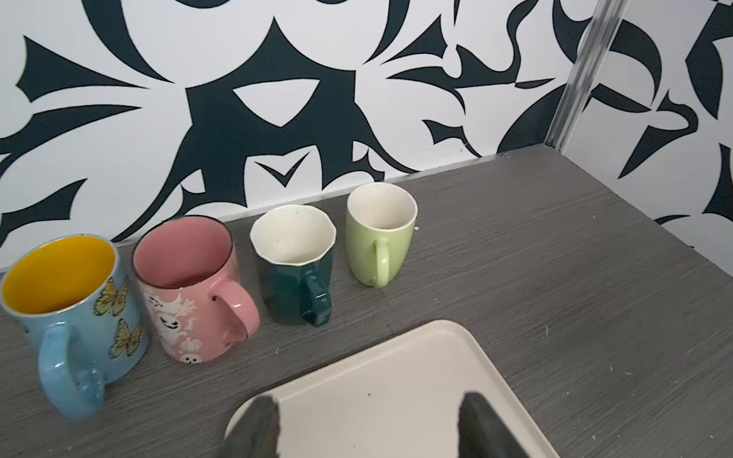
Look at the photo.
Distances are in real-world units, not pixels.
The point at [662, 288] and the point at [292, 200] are 550 mm apart.
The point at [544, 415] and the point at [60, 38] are 611 mm apart.
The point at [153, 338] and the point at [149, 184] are 200 mm apart.
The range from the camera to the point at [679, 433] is 407 mm.
